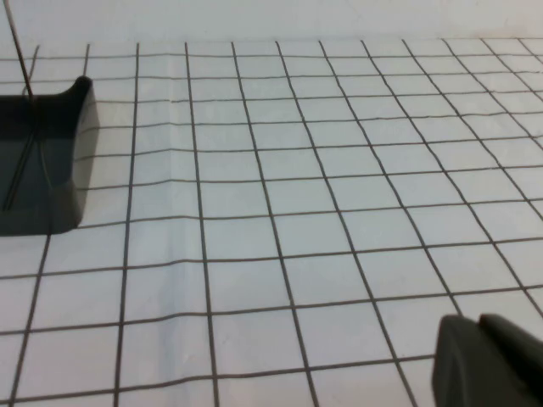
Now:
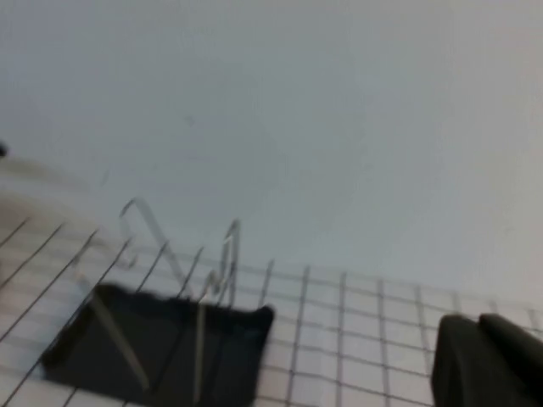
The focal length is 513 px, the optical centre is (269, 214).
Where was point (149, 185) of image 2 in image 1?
out of view
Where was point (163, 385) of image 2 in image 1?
out of view
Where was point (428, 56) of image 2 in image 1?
out of view
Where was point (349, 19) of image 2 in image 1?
out of view
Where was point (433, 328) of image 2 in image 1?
[300, 77]
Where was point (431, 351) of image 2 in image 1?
[301, 99]
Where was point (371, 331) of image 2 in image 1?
[228, 95]
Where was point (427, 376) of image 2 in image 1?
[300, 122]
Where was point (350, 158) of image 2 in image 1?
out of view
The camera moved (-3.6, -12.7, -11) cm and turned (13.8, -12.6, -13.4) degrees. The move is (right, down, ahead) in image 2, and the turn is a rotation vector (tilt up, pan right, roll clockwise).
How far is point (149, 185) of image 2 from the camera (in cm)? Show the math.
In image 1: out of view, so can't triangulate
Depth by eye ≈ 67.2 cm
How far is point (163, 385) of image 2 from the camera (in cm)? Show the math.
In image 1: out of view, so can't triangulate
Depth by eye ≈ 49.8 cm
